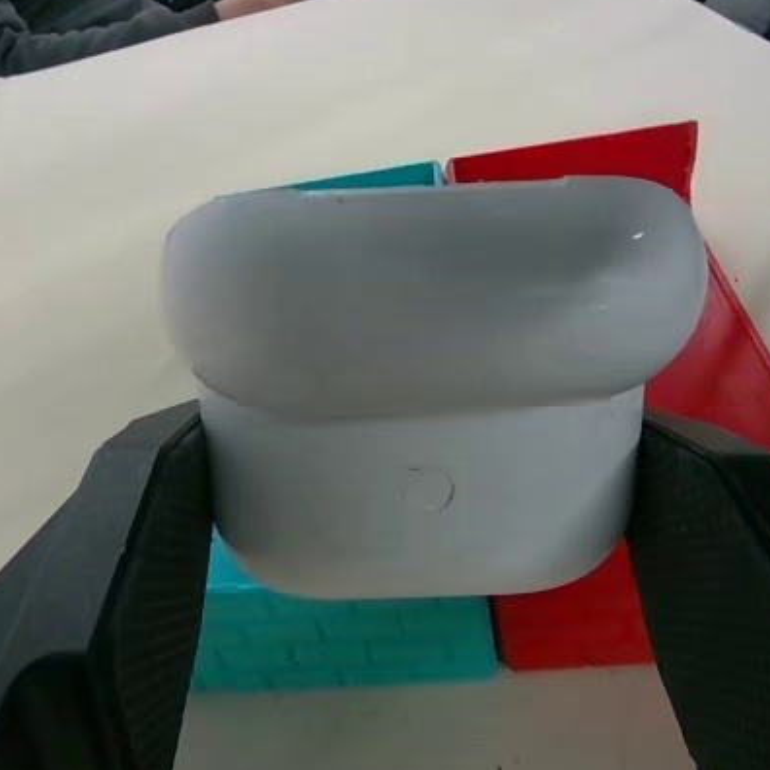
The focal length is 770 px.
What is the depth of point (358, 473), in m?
0.08
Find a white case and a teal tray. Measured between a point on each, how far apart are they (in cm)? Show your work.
White case: pixel (428, 387), depth ≈ 7.6 cm
Teal tray: pixel (325, 638), depth ≈ 13.5 cm
Offset in the image plane ≈ 4.7 cm
Depth offset = 13.5 − 7.6 = 5.9 cm
Total distance = √(offset in the image plane² + depth offset²) = √(4.7² + 5.9²) = 7.5 cm
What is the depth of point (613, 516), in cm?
8.9
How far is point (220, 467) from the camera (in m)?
0.09
